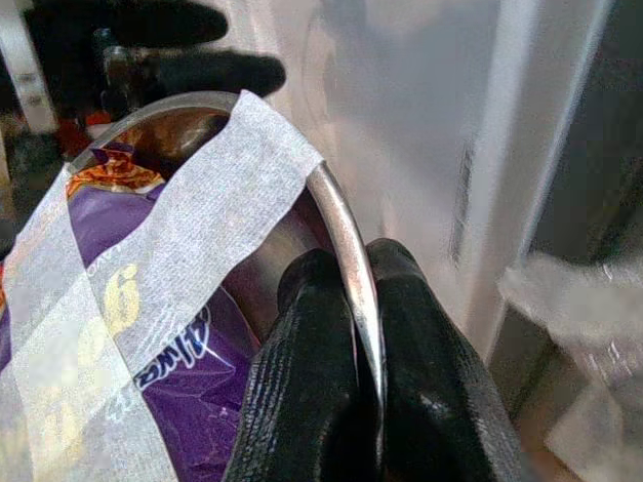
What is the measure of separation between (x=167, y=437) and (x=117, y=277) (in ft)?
0.146

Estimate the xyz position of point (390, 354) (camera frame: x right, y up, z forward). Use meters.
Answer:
(0.010, -0.017, 0.063)

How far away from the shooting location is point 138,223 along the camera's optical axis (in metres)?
0.119

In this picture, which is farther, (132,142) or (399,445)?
(132,142)

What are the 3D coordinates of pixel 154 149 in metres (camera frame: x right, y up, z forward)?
(-0.051, 0.028, 0.127)

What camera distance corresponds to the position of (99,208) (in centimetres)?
12.7

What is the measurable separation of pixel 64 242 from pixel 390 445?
12.1cm

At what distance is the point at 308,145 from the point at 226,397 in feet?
0.191

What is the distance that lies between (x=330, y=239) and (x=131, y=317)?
0.187ft

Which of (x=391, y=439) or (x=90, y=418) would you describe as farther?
(x=90, y=418)

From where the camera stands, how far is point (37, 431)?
11.6 centimetres

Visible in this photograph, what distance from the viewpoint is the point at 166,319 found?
10.1cm

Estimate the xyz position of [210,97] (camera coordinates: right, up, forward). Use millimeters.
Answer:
(-28, 36, 104)

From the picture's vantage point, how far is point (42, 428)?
0.114 m

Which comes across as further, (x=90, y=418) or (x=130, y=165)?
(x=130, y=165)

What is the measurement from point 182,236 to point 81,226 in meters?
0.045

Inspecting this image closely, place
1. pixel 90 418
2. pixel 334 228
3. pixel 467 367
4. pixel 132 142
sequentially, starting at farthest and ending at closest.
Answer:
pixel 132 142
pixel 90 418
pixel 334 228
pixel 467 367

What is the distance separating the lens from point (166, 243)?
0.353ft

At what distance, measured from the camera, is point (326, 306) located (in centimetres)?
6.8

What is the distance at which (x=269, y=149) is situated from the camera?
3.70 inches

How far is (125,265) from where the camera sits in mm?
113

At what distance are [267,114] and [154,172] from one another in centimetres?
5.5

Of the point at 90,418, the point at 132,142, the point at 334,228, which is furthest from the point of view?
the point at 132,142
